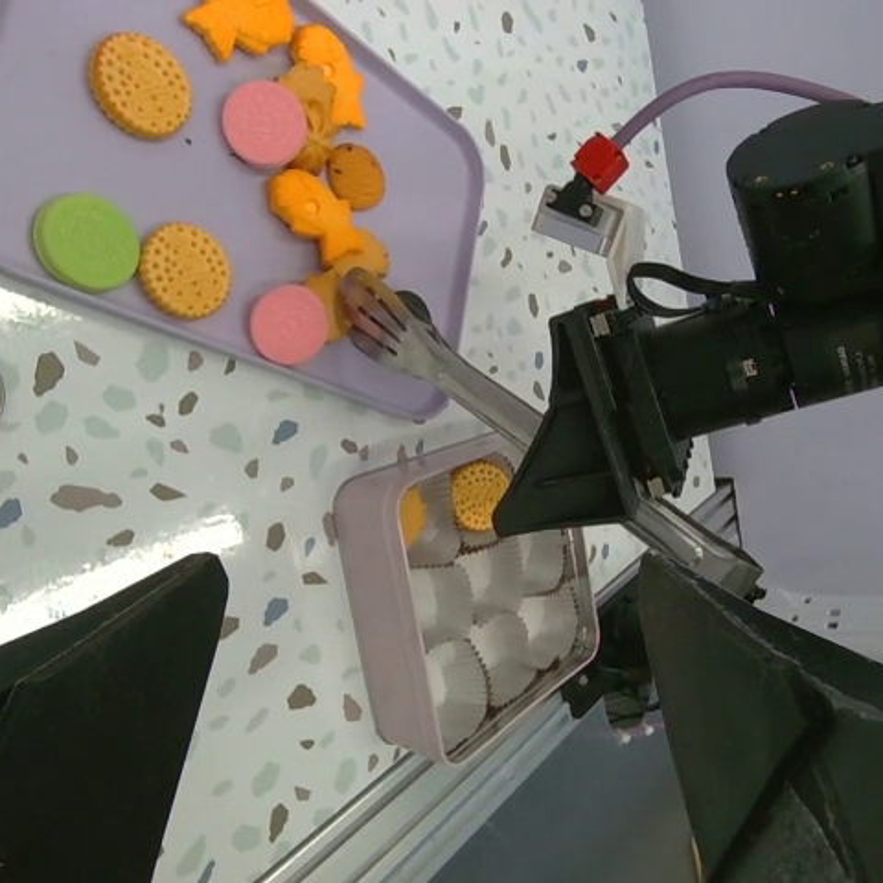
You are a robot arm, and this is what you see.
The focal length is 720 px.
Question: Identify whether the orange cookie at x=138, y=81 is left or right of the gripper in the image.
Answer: Relative to the gripper, the orange cookie at x=138, y=81 is on the left.

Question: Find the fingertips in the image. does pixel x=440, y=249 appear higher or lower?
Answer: In the image, pixel x=440, y=249 appears higher than the fingertips.

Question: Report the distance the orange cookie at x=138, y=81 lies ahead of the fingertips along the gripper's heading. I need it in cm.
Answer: For the fingertips to be even with the orange cookie at x=138, y=81, the arm must advance 28.2 centimetres.

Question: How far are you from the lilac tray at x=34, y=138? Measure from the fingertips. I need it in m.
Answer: The gap between the jaw tips and the lilac tray at x=34, y=138 is about 0.302 metres.

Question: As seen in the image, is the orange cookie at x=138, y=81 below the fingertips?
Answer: No.

